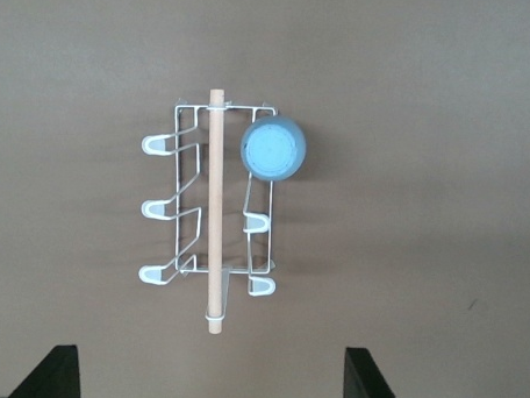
Query: What lateral correction lines the TCP up with the cup (mm)? A rough figure will do. Say it as you would aloud.
Result: right forty-four millimetres
Query: What's the camera depth reading for the holder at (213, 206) (mm)? A rough figure will do. Say it as you would aloud.
Result: four hundred fifty-two millimetres
Query: What's the remaining forward stroke to the cup (mm)? A rough figure will do. Say it as you would aloud.
Result: two hundred ninety-three millimetres
Query: Vertically, in the gripper's view, how far is the cup from the jaws' center line (mm)? A rough figure will do. Say it as you would aloud.
Result: up ninety-two millimetres
